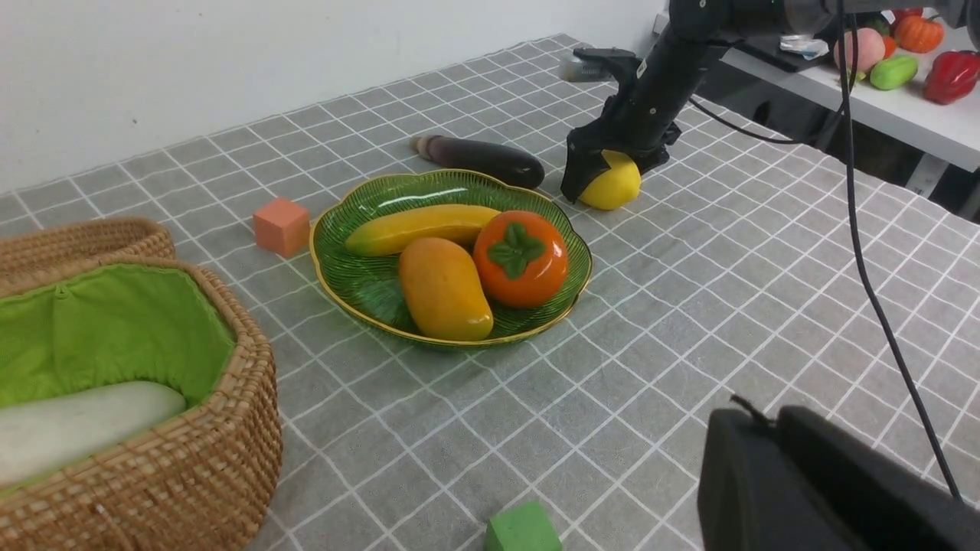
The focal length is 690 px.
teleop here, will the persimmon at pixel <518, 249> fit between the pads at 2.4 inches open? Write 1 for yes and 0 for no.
0

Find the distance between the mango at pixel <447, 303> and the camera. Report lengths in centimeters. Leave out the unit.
54.3

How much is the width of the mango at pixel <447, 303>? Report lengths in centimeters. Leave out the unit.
6.1

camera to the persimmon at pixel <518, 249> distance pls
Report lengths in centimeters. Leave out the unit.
58.0

